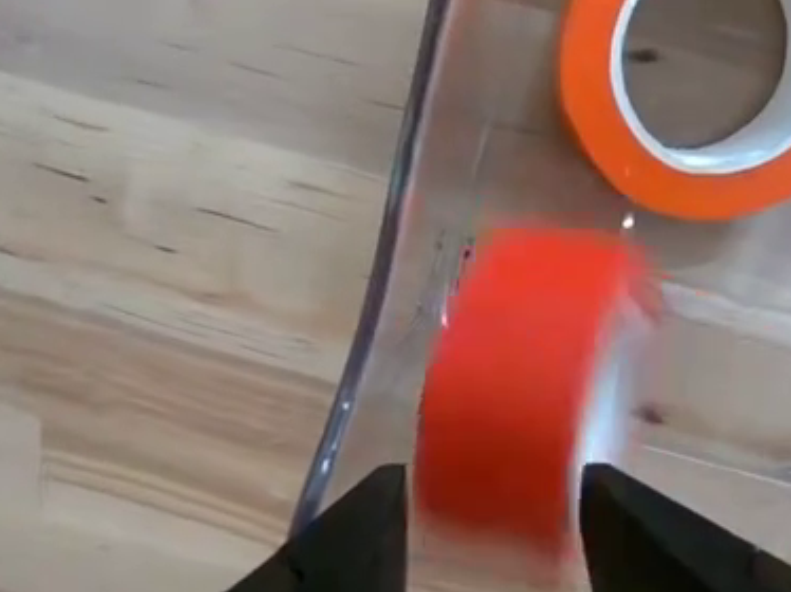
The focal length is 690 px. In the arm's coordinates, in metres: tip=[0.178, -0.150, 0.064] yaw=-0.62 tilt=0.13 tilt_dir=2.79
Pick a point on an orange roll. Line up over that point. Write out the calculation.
Orange roll: at (732, 87)
Where the gripper would land: (503, 489)
Error right in the picture ~ 0.047 m
Error up in the picture ~ 0.060 m
Picture right, in the arm's axes = (cos(yaw), sin(yaw)) = (cos(-0.62), sin(-0.62)) = (0.814, -0.581)
Picture up, in the arm's axes = (-sin(yaw), cos(yaw)) = (0.581, 0.814)
Move = error right * picture right + error up * picture up = 0.047 * (0.814, -0.581) + 0.060 * (0.581, 0.814) = (0.073, 0.022) m
Target = tip + move = (0.178, -0.150) + (0.073, 0.022) = (0.251, -0.128) m
Length of the move = sqrt(0.073**2 + 0.022**2) = 0.076 m
Lined up already (within 0.02 m)? 0.076 >= 0.02, so no
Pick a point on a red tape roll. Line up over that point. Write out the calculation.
Red tape roll: at (521, 394)
Where the gripper would land: (503, 489)
Error right in the picture ~ 0.002 m
Error up in the picture ~ 0.018 m
Picture right, in the arm's axes = (cos(yaw), sin(yaw)) = (cos(-0.62), sin(-0.62)) = (0.814, -0.581)
Picture up, in the arm's axes = (-sin(yaw), cos(yaw)) = (0.581, 0.814)
Move = error right * picture right + error up * picture up = 0.002 * (0.814, -0.581) + 0.018 * (0.581, 0.814) = (0.012, 0.013) m
Target = tip + move = (0.178, -0.150) + (0.012, 0.013) = (0.190, -0.137) m
Length of the move = sqrt(0.012**2 + 0.013**2) = 0.018 m
Lined up already (within 0.02 m)? 0.018 < 0.02, so yes
